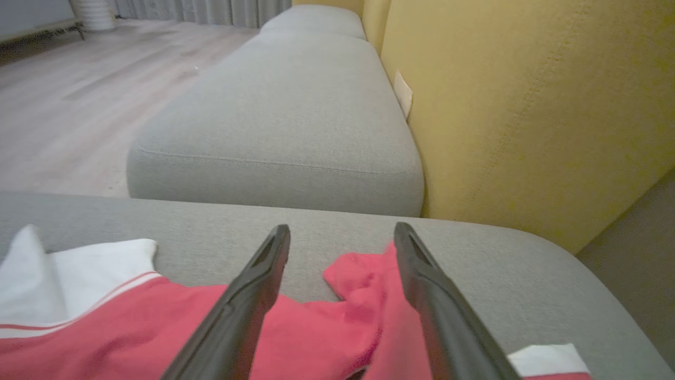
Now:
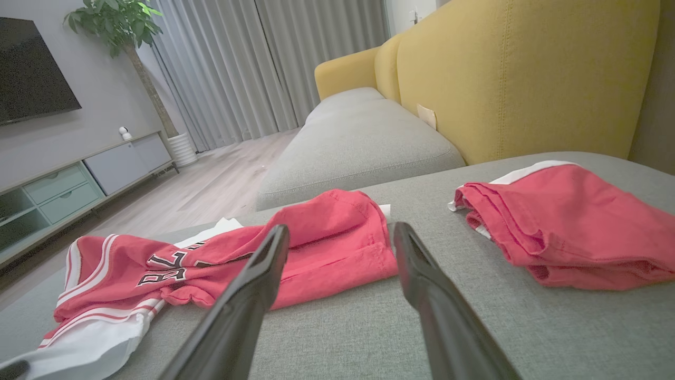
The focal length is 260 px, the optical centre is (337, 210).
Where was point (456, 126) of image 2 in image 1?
[432, 135]
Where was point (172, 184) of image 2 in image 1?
[70, 55]
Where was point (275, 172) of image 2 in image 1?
[169, 116]
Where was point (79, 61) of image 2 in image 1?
out of view
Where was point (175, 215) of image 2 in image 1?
[57, 103]
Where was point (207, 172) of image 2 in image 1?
[121, 52]
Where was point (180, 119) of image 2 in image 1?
out of view
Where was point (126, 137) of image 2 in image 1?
out of view
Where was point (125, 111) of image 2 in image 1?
out of view
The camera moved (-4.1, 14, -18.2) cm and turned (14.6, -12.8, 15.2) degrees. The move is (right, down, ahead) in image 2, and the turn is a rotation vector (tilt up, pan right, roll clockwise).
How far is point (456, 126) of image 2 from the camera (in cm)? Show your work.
Match in image 1: (432, 135)
Lens distortion: small
With the camera's turn undone = (432, 135) rotated by (-14.6, 12.8, -15.2) degrees = (480, 168)
Shift in y = 168 - 126 = 42 px
Pixels from centre = 168 - 210 = -42 px
Depth = (focal length * move down - pixels from centre * move ahead) / shift = (260 * 14 - (-42) * (-18.2)) / 42 = (3640 - 764.4) / 42 = 2875.6 / 42 = 68.5 cm
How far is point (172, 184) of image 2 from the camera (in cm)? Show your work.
Match in image 1: (70, 55)
Lens distortion: too large to triangulate
Estimated depth ~ 251.0 cm
